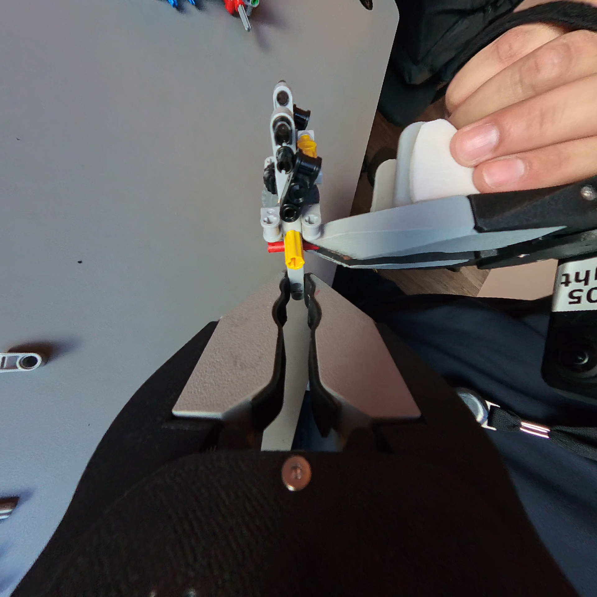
Operator: Distance of the red axle at (275, 247) from the lens (mm)? Tell me briefly.
Robot: Looking through the camera, the red axle at (275, 247) is about 116 mm away.
Operator: Distance of the yellow connector at (294, 248) from the lens (mm)? Tell me briefly.
Robot: Looking through the camera, the yellow connector at (294, 248) is about 105 mm away.
Operator: Distance of the grey table at (129, 161) from the lens (mm)? Tell me briefly.
Robot: Looking through the camera, the grey table at (129, 161) is about 145 mm away.
Operator: Distance of the grey beam at (22, 362) from the lens (mm)? Tell me briefly.
Robot: Looking through the camera, the grey beam at (22, 362) is about 108 mm away.
Operator: Distance of pixel (157, 468) from the lens (mm)? Tell me briefly.
Robot: Looking through the camera, pixel (157, 468) is about 54 mm away.
Operator: Distance of pixel (233, 76) from the lens (mm)? Tell me briefly.
Robot: Looking through the camera, pixel (233, 76) is about 192 mm away.
Operator: Estimate the camera's range to pixel (218, 278). (Unit: mm) Tell me briefly.
Robot: In this image, the depth of pixel (218, 278) is roughly 165 mm.
